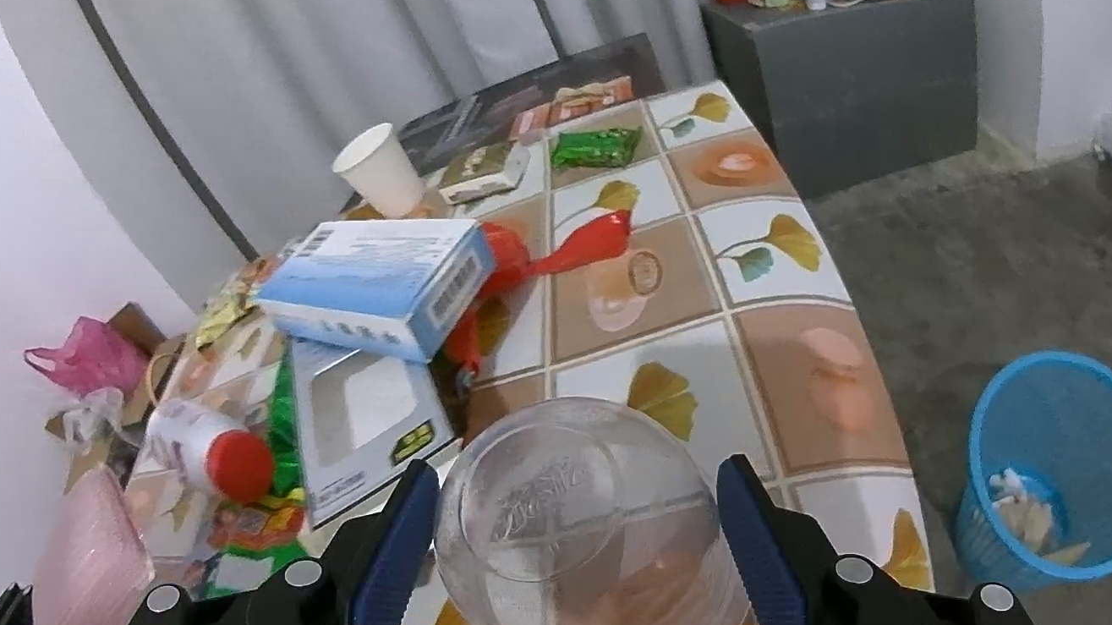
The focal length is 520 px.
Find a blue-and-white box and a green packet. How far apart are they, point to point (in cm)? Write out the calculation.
Blue-and-white box: at (374, 284), depth: about 22.9 cm
Green packet: at (594, 147), depth: about 40.2 cm
Gap in the image plane: about 16.8 cm
Depth gap = 40.2 - 22.9 = 17.3 cm
Straight-line distance = sqrt(gap in the image plane^2 + depth gap^2) = sqrt(16.8^2 + 17.3^2) = 24.1 cm
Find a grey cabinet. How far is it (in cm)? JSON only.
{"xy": [839, 64], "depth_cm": 79.0}
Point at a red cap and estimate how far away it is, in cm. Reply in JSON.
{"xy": [243, 467], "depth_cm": 23.3}
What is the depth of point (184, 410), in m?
0.28
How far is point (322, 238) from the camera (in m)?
0.28
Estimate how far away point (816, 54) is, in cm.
77.8
